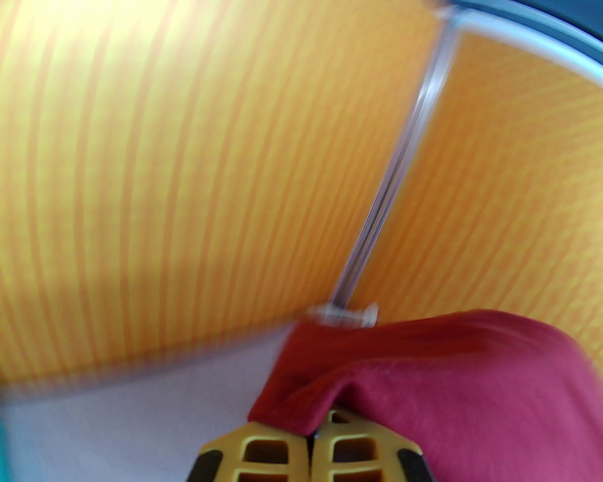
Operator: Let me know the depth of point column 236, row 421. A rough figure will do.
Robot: 522 mm
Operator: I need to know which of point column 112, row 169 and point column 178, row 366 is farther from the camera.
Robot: point column 178, row 366
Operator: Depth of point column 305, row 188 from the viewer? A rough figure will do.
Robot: 617 mm
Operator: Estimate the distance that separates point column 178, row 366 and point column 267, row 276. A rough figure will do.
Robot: 279 mm
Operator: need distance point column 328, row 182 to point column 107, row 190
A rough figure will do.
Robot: 437 mm
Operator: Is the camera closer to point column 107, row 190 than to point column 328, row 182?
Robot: yes
